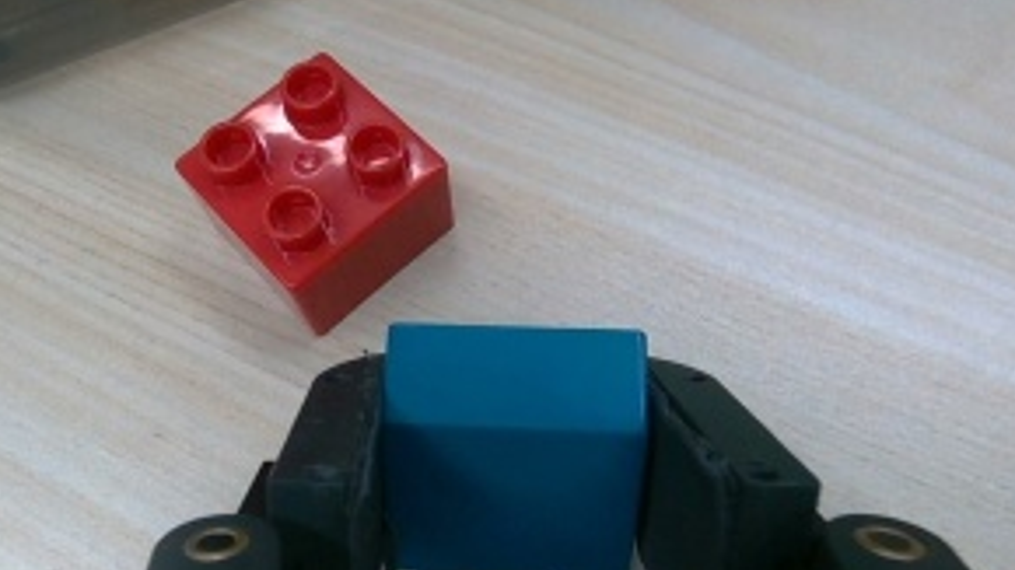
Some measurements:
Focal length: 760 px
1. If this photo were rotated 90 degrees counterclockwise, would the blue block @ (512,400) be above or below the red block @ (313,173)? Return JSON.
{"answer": "above"}
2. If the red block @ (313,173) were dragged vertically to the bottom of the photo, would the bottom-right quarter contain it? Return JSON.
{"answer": "no"}
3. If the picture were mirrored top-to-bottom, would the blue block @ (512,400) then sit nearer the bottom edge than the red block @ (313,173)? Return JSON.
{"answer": "no"}
